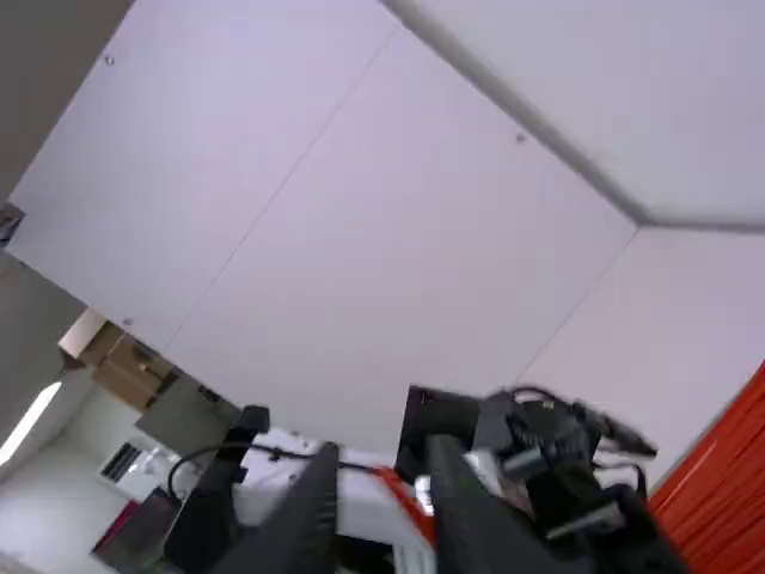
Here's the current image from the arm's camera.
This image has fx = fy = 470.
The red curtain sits 47.1 cm from the camera.
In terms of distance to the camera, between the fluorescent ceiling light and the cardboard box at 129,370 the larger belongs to the fluorescent ceiling light.
